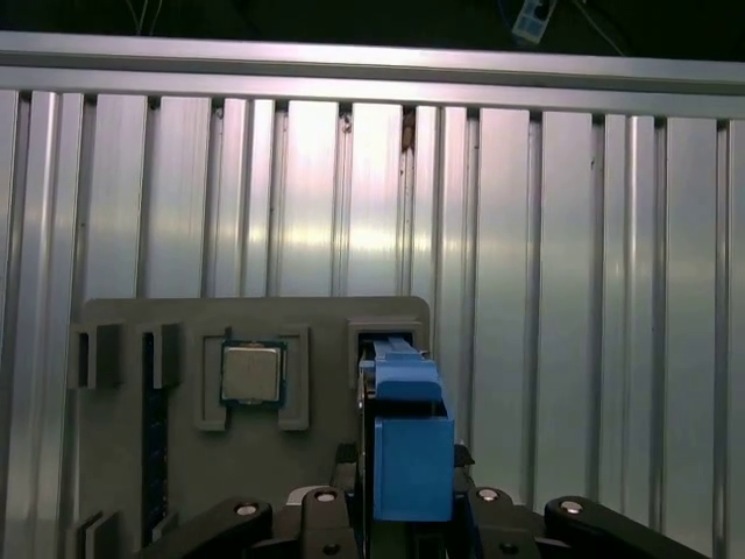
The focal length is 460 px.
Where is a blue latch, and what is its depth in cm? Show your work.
Position in the image: (414, 453)
Edge pixels: (375, 430), (453, 429)
Span in pixels = sqrt((453 - 375)**2 + (430 - 429)**2) = 78 px
True span ~ 2.0 cm
Depth = focal length * true span / span in pixels = 460 * 2.0 / 78 = 11.8 cm
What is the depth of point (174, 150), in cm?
28.7
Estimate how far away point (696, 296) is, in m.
0.29
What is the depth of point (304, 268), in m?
0.28
